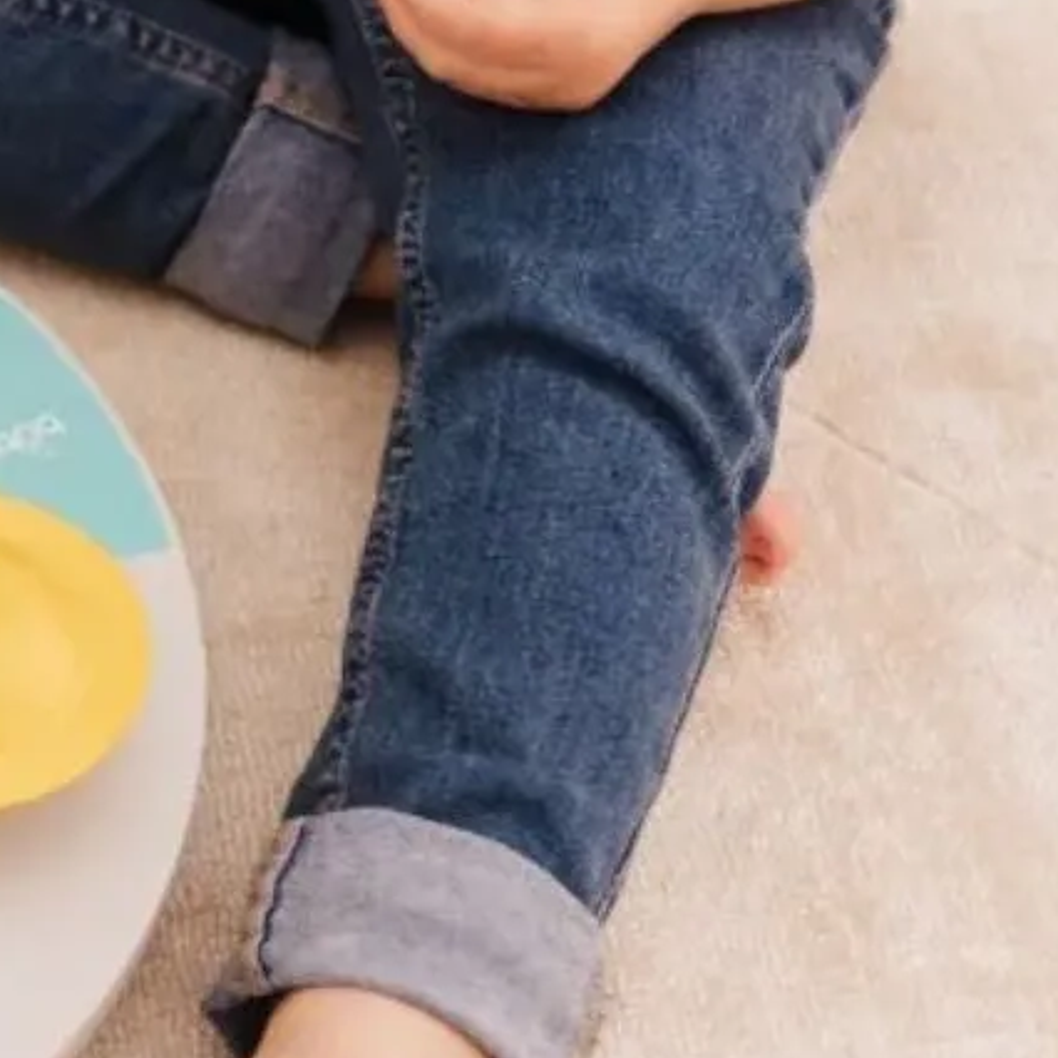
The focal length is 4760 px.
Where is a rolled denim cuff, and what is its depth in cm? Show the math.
Location: (428, 944)
Edges: (264, 885), (589, 1007)
Apparent size = sqrt((589 - 264)**2 + (1007 - 885)**2) = 347 px
Real size ~ 7.5 cm
Distance = focal length * real size / apparent size = 4760 * 7.5 / 347 = 102.9 cm
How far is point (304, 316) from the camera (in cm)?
121.8
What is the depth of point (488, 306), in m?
1.10
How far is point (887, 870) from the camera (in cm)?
111.7
